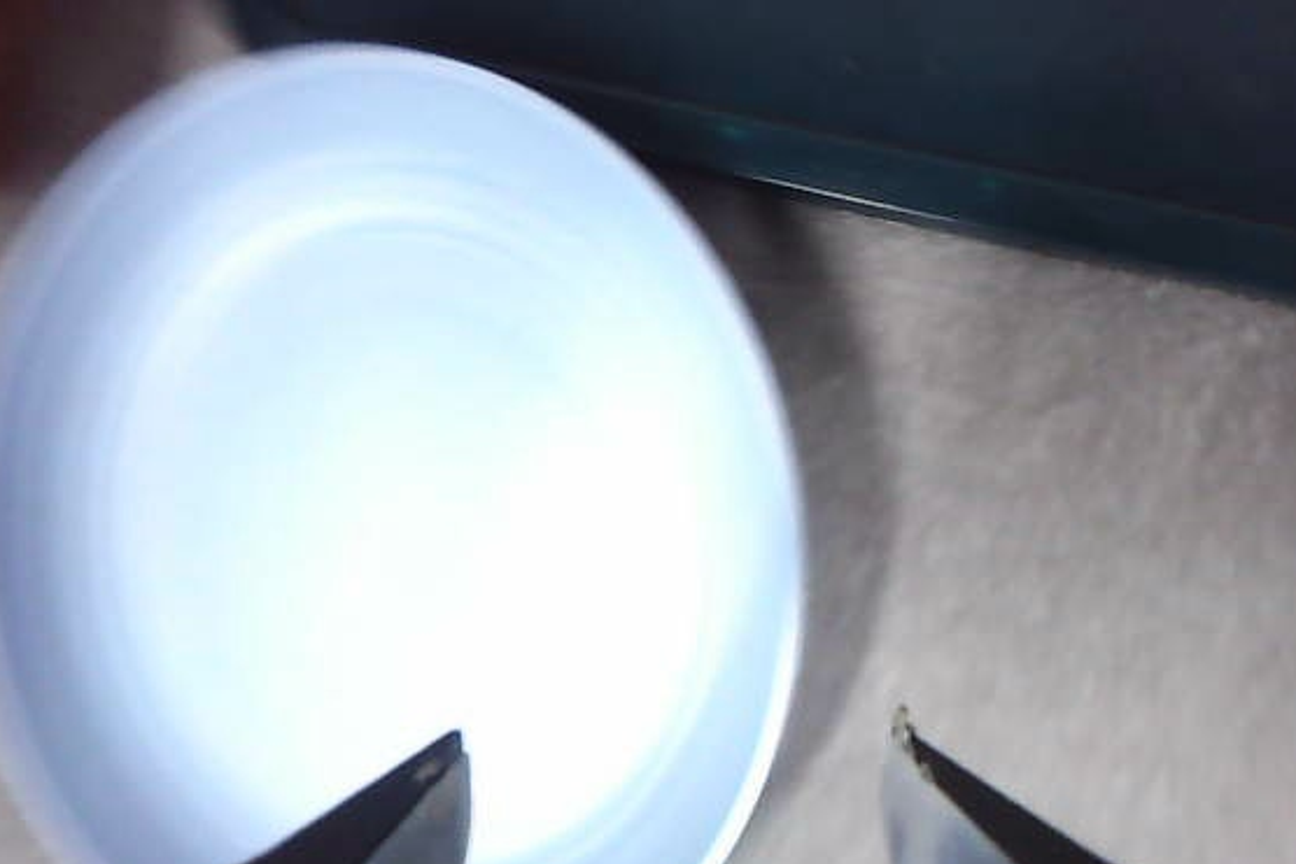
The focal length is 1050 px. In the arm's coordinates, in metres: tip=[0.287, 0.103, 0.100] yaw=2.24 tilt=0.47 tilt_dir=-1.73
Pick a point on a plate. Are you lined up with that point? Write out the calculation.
Plate: pixel (196, 350)
Spot straight below the gripper: (827, 693)
Gap right in the picture ≈ -0.152 m
Gap up in the picture ≈ 0.073 m
Picture right, in the arm's axes = (cos(yaw), sin(yaw)) = (cos(2.24), sin(2.24)) = (-0.620, 0.784)
Picture up, in the arm's axes = (-sin(yaw), cos(yaw)) = (-0.784, -0.620)
Move = gap right × picture right + gap up × picture up = -0.152 × (-0.620, 0.784) + 0.073 × (-0.784, -0.620) = (0.037, -0.164) m
Goal = tip + move = (0.287, 0.103) + (0.037, -0.164) = (0.324, -0.061) m
Length of the move = √(0.037² + (-0.164)²) = 0.168 m
Lined up (within 0.02 m)? 0.168 ≥ 0.02, so no
